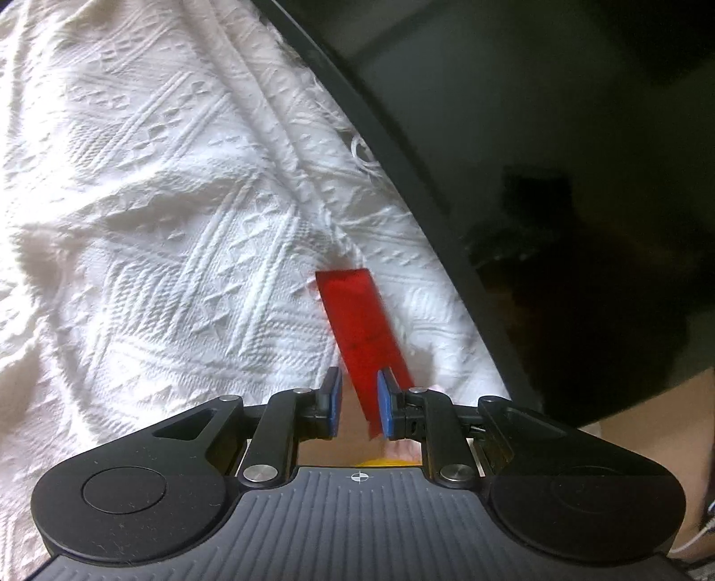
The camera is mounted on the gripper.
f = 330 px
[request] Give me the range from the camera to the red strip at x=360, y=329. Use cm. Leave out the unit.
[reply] 20.4
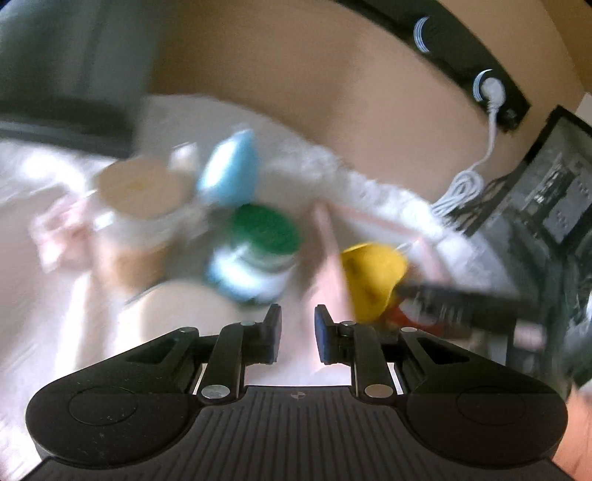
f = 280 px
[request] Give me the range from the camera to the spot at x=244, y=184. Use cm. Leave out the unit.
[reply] 23.6
